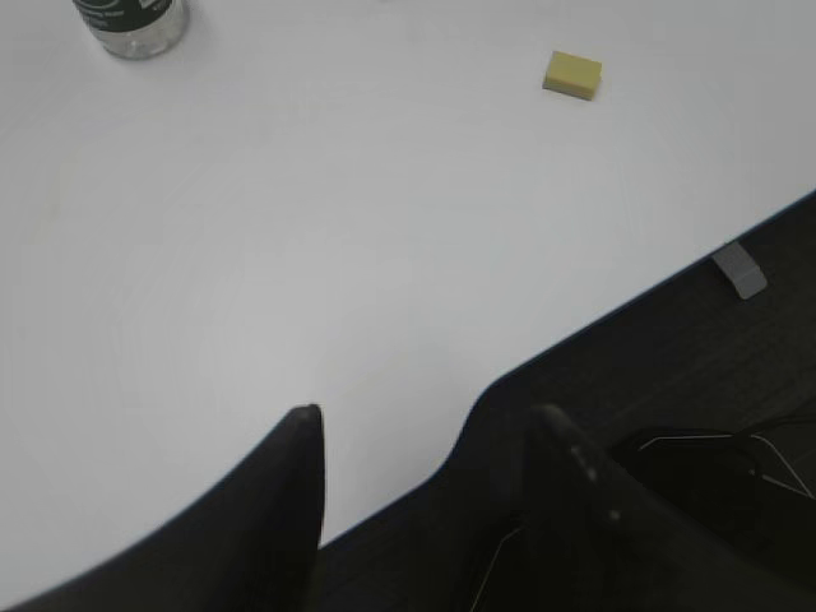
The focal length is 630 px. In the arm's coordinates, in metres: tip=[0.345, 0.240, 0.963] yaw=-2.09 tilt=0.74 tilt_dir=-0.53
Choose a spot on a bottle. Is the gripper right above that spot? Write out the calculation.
Bottle: at (134, 28)
Where the gripper would land: (409, 497)
Offset right in the image ≈ -0.164 m
Offset up in the image ≈ 0.260 m
Image right, in the arm's axes = (cos(yaw), sin(yaw)) = (cos(-2.09), sin(-2.09)) = (-0.496, -0.868)
Image up, in the arm's axes = (-sin(yaw), cos(yaw)) = (0.868, -0.496)
Move = offset right * image right + offset up * image up = -0.164 * (-0.496, -0.868) + 0.260 * (0.868, -0.496) = (0.307, 0.013) m
New position = tip + move = (0.345, 0.240) + (0.307, 0.013) = (0.652, 0.253) m
Length of the move = sqrt(0.307^2 + 0.013^2) = 0.307 m
Lined up (within 0.02 m)? 0.307 >= 0.02, so no
